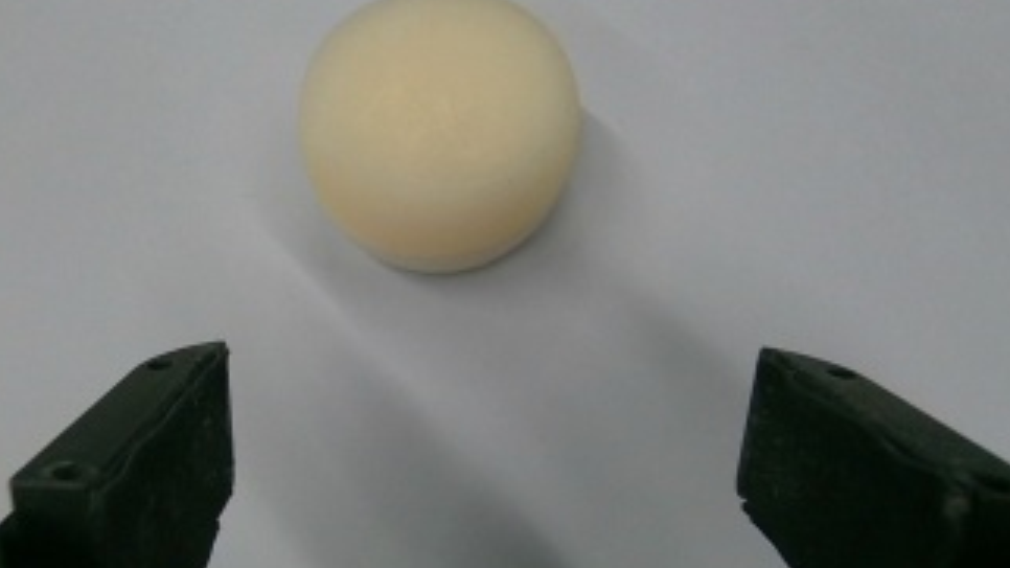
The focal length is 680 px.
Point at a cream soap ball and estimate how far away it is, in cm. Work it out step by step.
Location: (440, 108)
Edges: (302, 130), (578, 130)
Span in pixels = 578 - 302 = 276 px
Actual span ≈ 6.3 cm
Distance = focal length · actual span / span in pixels = 680 · 6.3 / 276 = 15.5 cm
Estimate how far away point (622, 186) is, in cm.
17.7
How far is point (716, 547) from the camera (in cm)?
14.6
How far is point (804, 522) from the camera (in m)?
0.083
